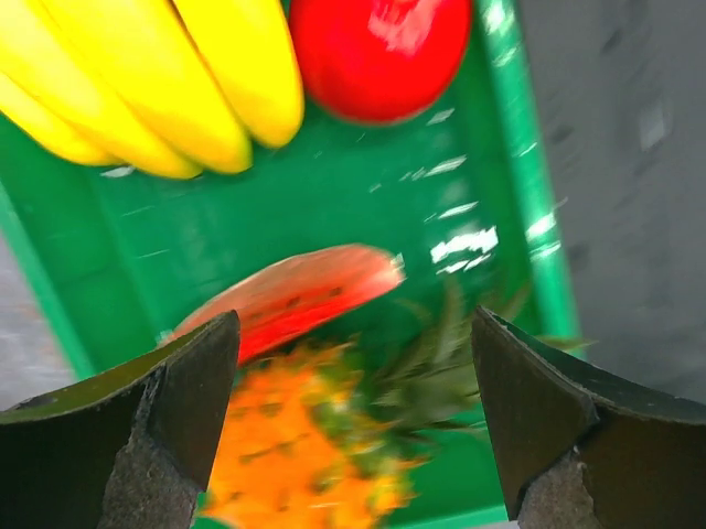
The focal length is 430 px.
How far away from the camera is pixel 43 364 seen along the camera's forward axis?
0.29 metres

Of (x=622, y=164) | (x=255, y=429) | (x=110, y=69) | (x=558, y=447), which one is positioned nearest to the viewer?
(x=558, y=447)

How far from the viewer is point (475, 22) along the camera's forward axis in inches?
6.87

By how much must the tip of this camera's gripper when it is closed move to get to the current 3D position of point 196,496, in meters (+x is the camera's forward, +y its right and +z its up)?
(-0.038, -0.040, -0.041)

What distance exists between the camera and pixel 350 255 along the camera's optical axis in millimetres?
216

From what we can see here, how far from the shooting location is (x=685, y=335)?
0.26 m

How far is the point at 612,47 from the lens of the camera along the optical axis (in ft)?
0.72

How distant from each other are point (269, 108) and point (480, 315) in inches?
4.89

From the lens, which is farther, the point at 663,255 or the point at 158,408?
the point at 663,255

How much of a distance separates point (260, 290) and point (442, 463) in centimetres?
14.4

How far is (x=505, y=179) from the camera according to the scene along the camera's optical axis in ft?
0.67

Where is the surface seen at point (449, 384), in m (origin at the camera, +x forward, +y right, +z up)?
(0.203, 0.042, -0.055)

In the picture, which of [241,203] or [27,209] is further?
[241,203]

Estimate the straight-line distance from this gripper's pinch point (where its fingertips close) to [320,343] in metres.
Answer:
0.08

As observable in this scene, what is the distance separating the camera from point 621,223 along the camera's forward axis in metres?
0.24

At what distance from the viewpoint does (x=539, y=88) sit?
0.746 feet

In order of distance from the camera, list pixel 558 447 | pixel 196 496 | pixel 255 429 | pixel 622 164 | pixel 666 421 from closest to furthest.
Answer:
pixel 666 421 → pixel 558 447 → pixel 196 496 → pixel 255 429 → pixel 622 164

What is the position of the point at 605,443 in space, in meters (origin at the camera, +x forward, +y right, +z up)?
(0.068, 0.039, -0.028)

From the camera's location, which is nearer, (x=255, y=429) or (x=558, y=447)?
(x=558, y=447)

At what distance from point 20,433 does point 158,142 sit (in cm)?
16.2

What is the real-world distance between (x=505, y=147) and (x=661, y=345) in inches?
6.69

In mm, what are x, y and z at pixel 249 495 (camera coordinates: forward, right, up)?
(186, -48, -100)

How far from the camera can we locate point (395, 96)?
0.18m

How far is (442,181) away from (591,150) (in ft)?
0.27

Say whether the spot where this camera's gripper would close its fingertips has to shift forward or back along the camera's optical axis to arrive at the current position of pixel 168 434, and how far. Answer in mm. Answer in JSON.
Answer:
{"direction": "back", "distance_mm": 55}

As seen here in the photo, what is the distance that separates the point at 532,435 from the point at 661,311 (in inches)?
8.27

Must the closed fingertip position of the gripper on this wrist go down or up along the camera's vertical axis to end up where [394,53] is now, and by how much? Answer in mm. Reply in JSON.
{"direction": "up", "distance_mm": 100}
